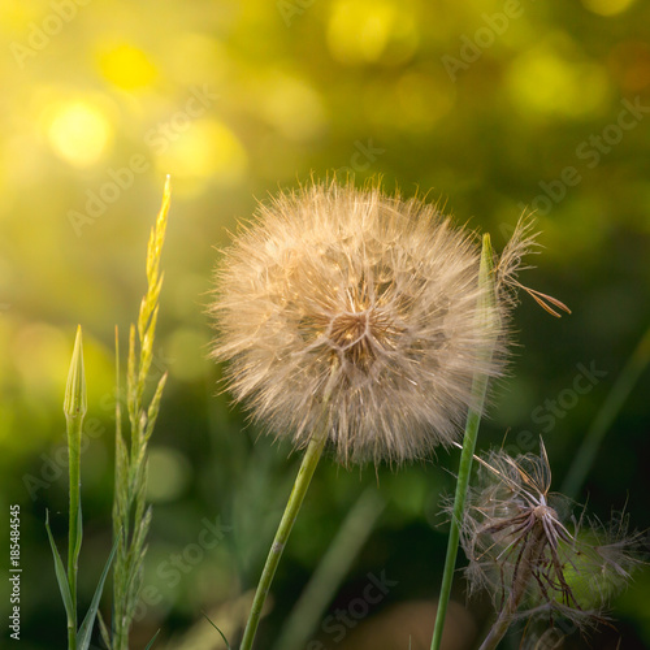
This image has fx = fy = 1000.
From where the picture was taken, the dandelion seed at (359, 321) is about 27.6 cm away.
The estimated depth of the green grass blade at (61, 576) from the camera is 25.8 cm.
Pixel (406, 416) appears at a camera distance of 28.3 cm.
From the viewpoint of this photo, pixel (146, 122) is 40.1 cm away.
From the lens, pixel (1, 510) is about 37.9 cm away.
Pixel (490, 206) lies at a distance from the dandelion seed at (359, 321) of about 15.5 cm.
Pixel (490, 206) is at a depth of 41.1 cm.
The vector from pixel (406, 416) to the green grass blade at (61, 576) has a length of 10.2 cm.
